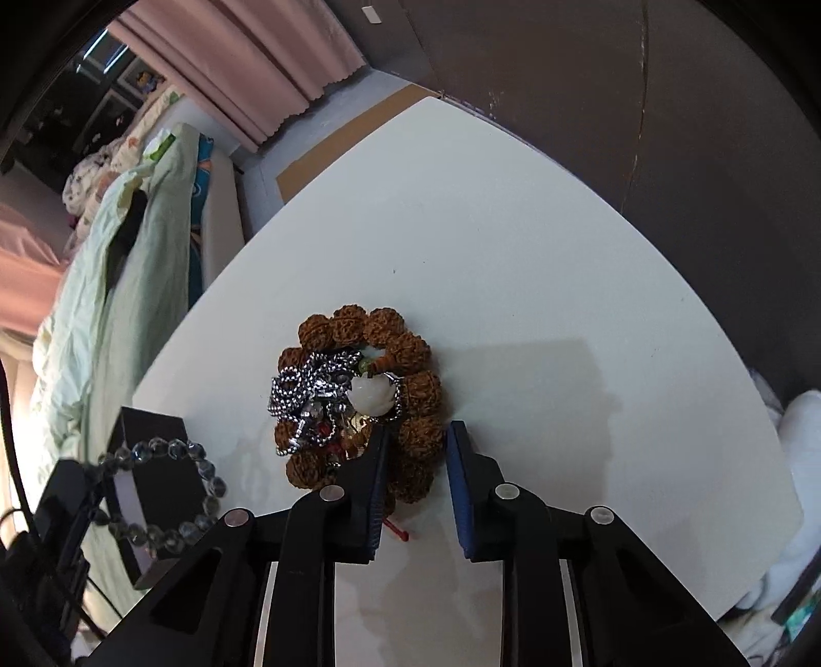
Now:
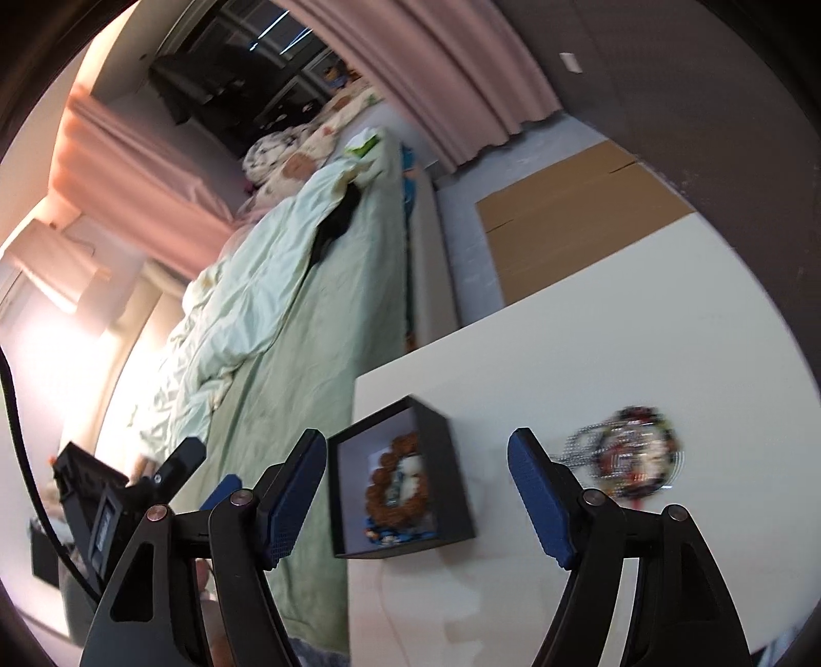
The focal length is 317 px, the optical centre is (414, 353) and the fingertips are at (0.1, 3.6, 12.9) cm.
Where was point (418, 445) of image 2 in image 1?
[127, 453]
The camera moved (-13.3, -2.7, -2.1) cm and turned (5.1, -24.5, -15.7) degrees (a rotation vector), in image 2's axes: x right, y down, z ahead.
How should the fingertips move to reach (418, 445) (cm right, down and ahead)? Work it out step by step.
Match in image 1: (127, 453)
Lens distortion: too large to triangulate
Estimated depth ≈ 22.1 cm
Right of the camera ≈ 0.3 cm
Down from the camera ≈ 6.6 cm
From the fingertips = (right, down, depth) − fingertips = (0.3, 6.6, 22.1) − (0.1, 3.6, 12.9) = (0.2, 3.0, 9.2) cm
Between the fingers? no
